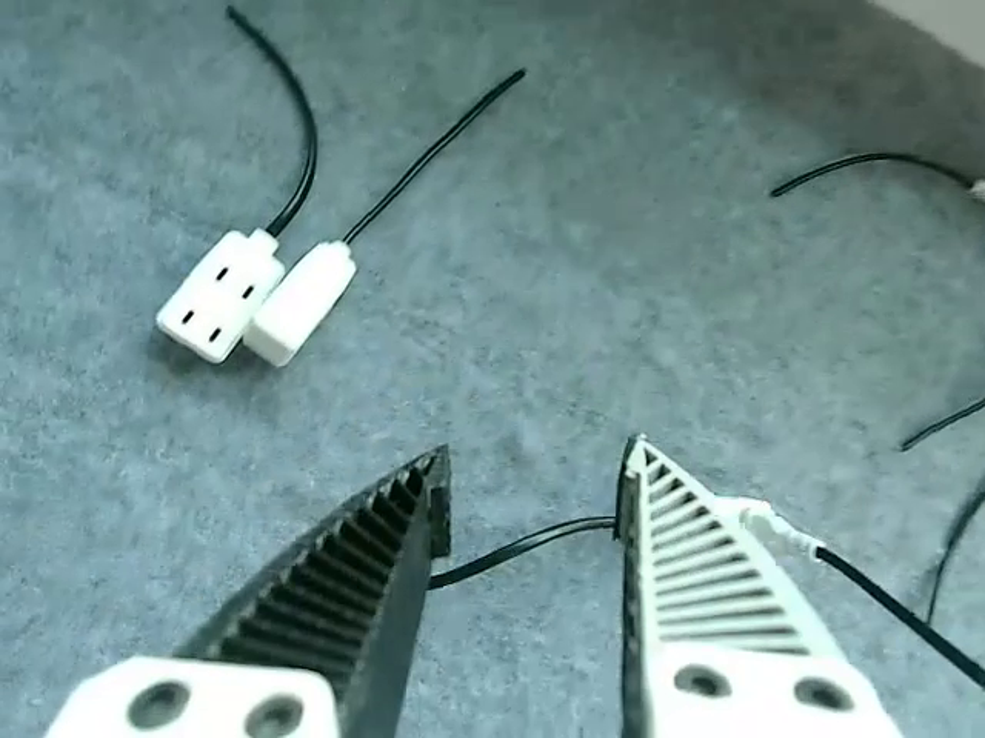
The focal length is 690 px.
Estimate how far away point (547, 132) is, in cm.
34.1
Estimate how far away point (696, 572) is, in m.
0.096
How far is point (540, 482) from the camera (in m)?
0.314
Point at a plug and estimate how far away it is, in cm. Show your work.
Pixel: (207, 315)
Edge pixels: (184, 345), (268, 233)
Span in pixels = sqrt((268 - 184)^2 + (345 - 233)^2) = 140 px
Actual span ≈ 5.6 cm
Distance = focal length * actual span / span in pixels = 690 * 5.6 / 140 = 27.6 cm
